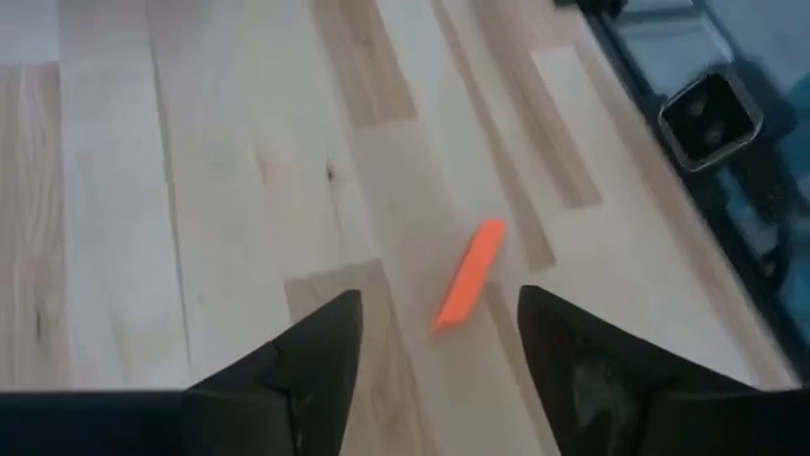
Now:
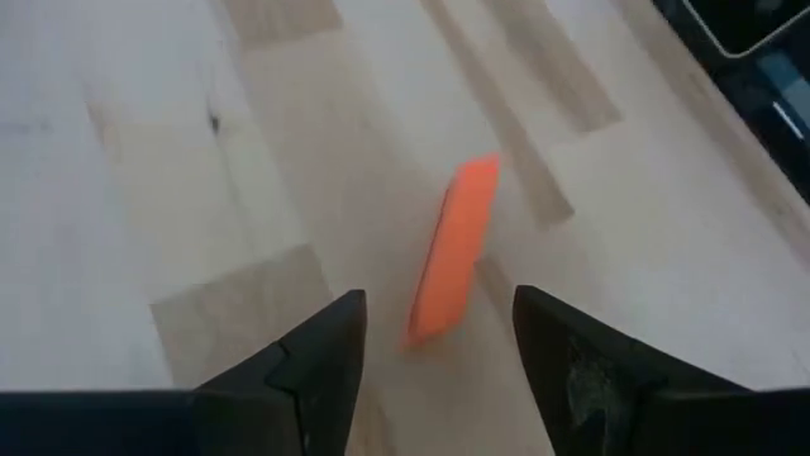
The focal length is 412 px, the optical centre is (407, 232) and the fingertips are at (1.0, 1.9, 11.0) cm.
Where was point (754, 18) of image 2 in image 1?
[706, 146]
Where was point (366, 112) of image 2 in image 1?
[426, 177]
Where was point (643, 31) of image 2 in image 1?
[633, 144]
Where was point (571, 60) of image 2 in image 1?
[573, 156]
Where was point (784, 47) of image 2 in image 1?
[728, 169]
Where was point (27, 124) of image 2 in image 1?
[218, 160]
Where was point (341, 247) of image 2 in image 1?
[399, 262]
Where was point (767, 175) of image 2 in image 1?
[709, 256]
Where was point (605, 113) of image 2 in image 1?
[591, 197]
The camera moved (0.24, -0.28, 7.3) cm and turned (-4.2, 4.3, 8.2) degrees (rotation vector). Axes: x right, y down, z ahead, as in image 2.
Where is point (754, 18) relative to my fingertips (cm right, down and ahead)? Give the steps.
In image 1: (706, 146)
Lens distortion: small
With the camera's turn undone = (706, 146) rotated by (4.2, -4.3, -8.2) degrees = (650, 80)
Parallax in x = 650 - 754 = -104 px
Pixels from centre = 650 - 407 = 243 px
Depth = (focal length * move right - pixels from centre * move ahead) / parallax = (412 * 0.24 - 243 * 7.3) / (-104) = (98.88 - 1773.9) / (-104) = -1675.02 / (-104) = 16.1 cm
Right of the camera ≈ 13.8 cm
Down from the camera ≈ -8.5 cm
Offset = (right, down, depth) - fingertips = (13.8, -8.5, 16.1) - (1.0, 1.9, 11.0) = (12.8, -10.4, 5.1) cm
Between the fingers? no
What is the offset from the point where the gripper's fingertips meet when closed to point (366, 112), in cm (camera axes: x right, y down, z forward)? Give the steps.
In image 1: (426, 177)
Lens distortion: small
With the camera's turn undone = (426, 177) rotated by (4.2, -4.3, -8.2) degrees = (385, 146)
Parallax in y = 146 - 112 = 34 px
Pixels from centre = 146 - 232 = -86 px
Depth = (focal length * move down - pixels from centre * move ahead) / parallax = (412 * (-0.28) - (-86) * 7.3) / 34 = (-115.36 - (-627.8)) / 34 = 512.44 / 34 = 15.1 cm
Right of the camera = (x - centre x) * depth / focal length = (366 - 407) * 15.1 / 412 = -1.5 cm
Down from the camera = (y - centre y) * depth / focal length = (112 - 232) * 15.1 / 412 = -4.4 cm
Offset = (right, down, depth) - fingertips = (-1.5, -4.4, 15.1) - (1.0, 1.9, 11.0) = (-2.5, -6.3, 4.1) cm
Between the fingers? no
